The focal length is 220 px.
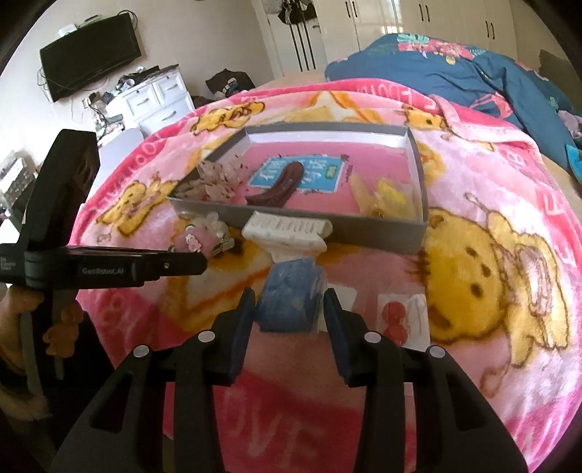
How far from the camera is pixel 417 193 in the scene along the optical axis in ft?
0.682

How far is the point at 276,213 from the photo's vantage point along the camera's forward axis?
203 mm

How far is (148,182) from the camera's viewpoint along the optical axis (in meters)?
0.426

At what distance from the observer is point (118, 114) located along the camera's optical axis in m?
0.931

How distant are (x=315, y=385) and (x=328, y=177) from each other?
0.776 ft

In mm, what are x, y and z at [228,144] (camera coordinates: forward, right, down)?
(367, -109, -169)

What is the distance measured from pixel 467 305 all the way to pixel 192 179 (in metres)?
0.366

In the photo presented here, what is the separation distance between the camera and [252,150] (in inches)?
15.40

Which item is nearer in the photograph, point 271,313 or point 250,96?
point 271,313

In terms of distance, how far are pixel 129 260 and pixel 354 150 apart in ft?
1.082

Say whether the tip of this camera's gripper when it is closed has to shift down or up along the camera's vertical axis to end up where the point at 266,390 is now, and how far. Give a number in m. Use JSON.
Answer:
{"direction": "down", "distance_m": 0.071}

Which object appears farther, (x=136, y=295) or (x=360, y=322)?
(x=136, y=295)

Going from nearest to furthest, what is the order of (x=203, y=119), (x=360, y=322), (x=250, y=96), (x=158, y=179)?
(x=360, y=322), (x=158, y=179), (x=203, y=119), (x=250, y=96)

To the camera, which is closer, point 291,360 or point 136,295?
point 291,360

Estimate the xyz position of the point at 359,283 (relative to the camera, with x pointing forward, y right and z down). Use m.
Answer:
(0.175, 0.057, 0.037)

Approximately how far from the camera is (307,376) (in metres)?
0.131

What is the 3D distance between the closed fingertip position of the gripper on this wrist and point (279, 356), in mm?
52

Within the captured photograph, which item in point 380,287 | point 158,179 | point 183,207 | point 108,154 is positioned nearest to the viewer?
point 380,287

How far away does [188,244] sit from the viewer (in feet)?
0.592

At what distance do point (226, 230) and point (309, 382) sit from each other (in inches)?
6.67

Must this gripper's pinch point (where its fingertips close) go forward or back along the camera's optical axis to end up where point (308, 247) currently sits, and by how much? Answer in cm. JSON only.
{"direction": "forward", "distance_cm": 5.0}

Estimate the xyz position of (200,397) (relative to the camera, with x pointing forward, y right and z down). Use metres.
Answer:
(0.046, -0.024, 0.043)

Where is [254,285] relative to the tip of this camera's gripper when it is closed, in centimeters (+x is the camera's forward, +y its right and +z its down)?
(6.6, -3.3, 0.4)

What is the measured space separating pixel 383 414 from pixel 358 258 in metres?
0.159

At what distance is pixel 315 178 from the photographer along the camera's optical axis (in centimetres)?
28.3

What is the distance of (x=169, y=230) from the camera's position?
278mm

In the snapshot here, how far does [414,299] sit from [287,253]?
115 mm
